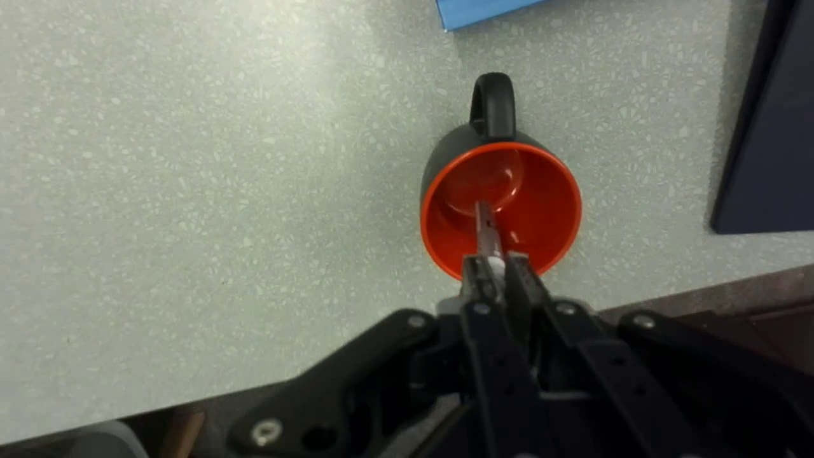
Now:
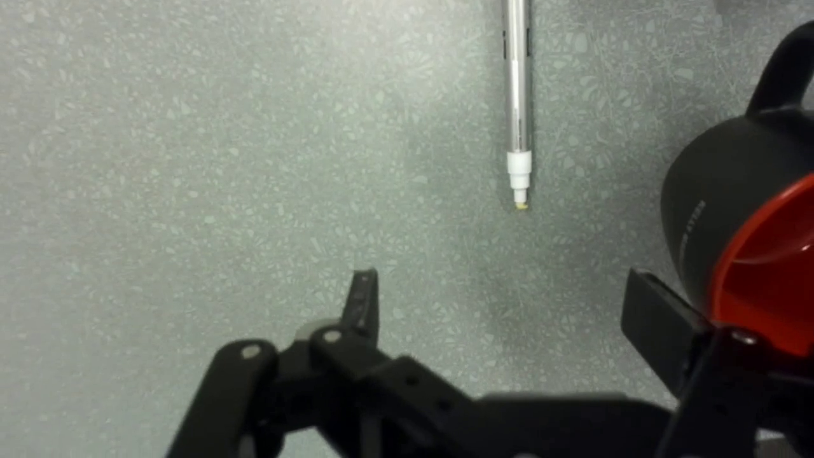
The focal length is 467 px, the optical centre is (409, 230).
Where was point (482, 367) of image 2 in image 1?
[310, 285]
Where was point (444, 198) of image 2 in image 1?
[286, 156]
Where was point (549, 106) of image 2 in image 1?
[360, 100]
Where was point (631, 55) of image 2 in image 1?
[411, 75]
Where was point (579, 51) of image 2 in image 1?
[379, 66]
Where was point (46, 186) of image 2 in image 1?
out of view
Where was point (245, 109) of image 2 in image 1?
[128, 67]
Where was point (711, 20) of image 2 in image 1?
[455, 61]
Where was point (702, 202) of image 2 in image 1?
[431, 169]
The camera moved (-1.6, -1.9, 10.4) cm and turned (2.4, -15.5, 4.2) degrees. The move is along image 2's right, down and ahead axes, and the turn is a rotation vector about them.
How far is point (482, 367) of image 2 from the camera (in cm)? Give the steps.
In image 1: (310, 285)
Lens distortion: small
Corrected for the turn = (310, 285) rotated by (-2.4, 15.5, -4.2) degrees = (442, 306)
Parallax in y = 306 - 367 = -61 px
Pixels from centre = 306 - 230 = 76 px
Depth = (focal length * move down - pixels from centre * move ahead) / parallax = (467 * (-1.9) - 76 * 10.4) / (-61) = (-887.3 - 790.4) / (-61) = -1677.7 / (-61) = 27.5 cm
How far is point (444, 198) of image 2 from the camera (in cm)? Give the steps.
In image 1: (286, 156)
Lens distortion: small
Corrected for the turn = (286, 156) rotated by (-2.4, 15.5, -4.2) degrees = (411, 182)
Parallax in x = 411 - 444 = -33 px
Pixels from centre = 411 - 409 = 2 px
Depth = (focal length * move right - pixels from centre * move ahead) / parallax = (467 * (-1.6) - 2 * 10.4) / (-33) = (-747.2 - 20.8) / (-33) = -768 / (-33) = 23.3 cm
